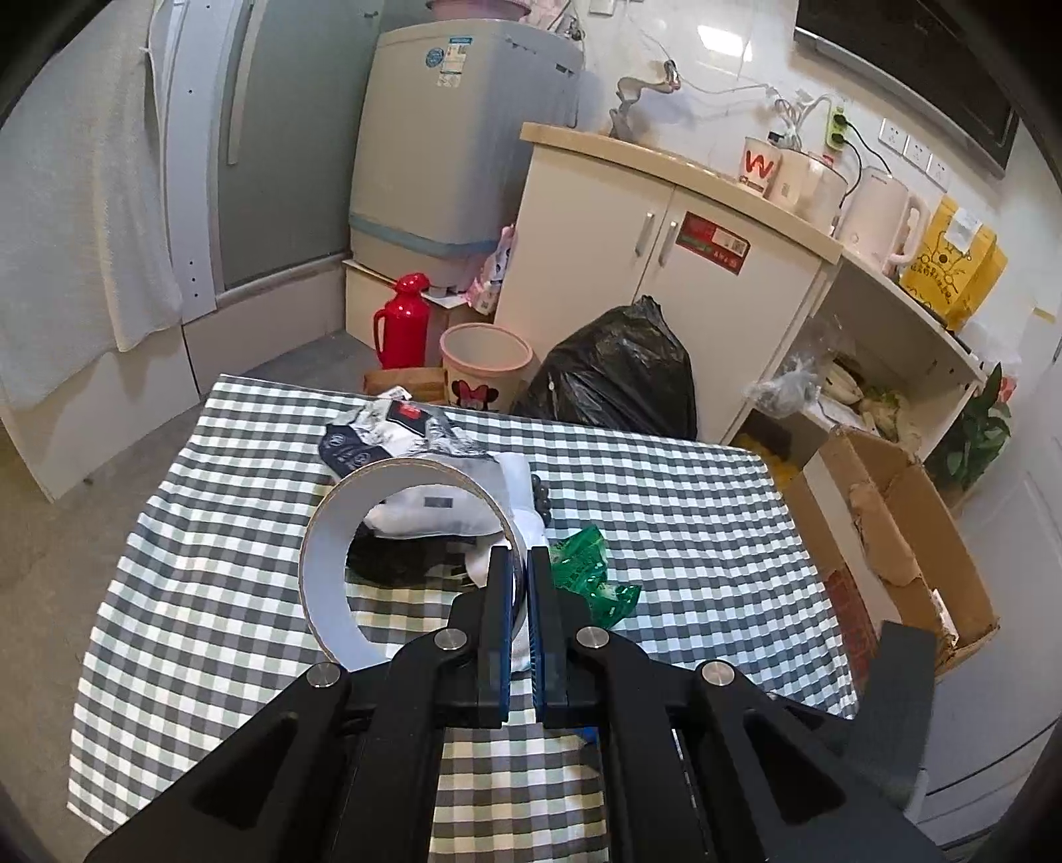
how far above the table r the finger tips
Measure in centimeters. 12.0 cm
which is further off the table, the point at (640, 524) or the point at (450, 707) the point at (450, 707)
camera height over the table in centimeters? 23.3 cm
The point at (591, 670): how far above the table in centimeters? 15.7 cm
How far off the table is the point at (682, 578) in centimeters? 0.0 cm
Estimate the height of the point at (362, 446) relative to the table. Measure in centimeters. 6.6 cm
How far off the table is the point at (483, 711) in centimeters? 15.5 cm
